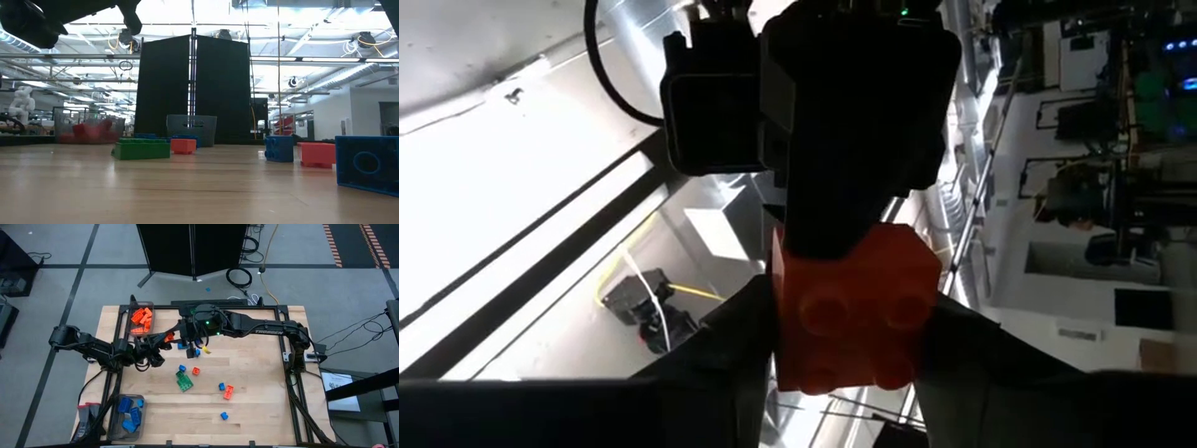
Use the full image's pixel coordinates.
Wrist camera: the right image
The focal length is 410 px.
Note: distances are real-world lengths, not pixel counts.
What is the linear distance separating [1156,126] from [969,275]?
2245 mm

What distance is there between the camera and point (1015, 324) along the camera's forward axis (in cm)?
473.7

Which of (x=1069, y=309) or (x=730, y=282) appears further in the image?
(x=1069, y=309)

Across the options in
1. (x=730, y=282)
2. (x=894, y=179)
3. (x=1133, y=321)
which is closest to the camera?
(x=894, y=179)

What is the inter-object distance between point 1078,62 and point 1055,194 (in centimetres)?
170.1

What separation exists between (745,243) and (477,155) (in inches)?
45.36

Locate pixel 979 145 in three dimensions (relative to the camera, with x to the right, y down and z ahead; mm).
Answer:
(2091, -978, 4727)

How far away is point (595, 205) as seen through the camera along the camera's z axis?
1.12m

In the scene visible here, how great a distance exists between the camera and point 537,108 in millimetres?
1719

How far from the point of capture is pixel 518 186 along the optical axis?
164.3 centimetres

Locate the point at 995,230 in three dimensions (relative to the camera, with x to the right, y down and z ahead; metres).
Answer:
(2.452, 0.019, 5.081)

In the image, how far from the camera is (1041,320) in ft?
15.01

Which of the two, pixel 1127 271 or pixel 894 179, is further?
pixel 1127 271

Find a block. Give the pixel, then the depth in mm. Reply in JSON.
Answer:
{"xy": [854, 305], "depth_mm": 84}

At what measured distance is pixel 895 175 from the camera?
0.10 meters

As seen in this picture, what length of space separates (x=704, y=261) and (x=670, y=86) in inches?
88.61

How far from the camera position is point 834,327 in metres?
0.08

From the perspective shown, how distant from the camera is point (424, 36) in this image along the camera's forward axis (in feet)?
4.66
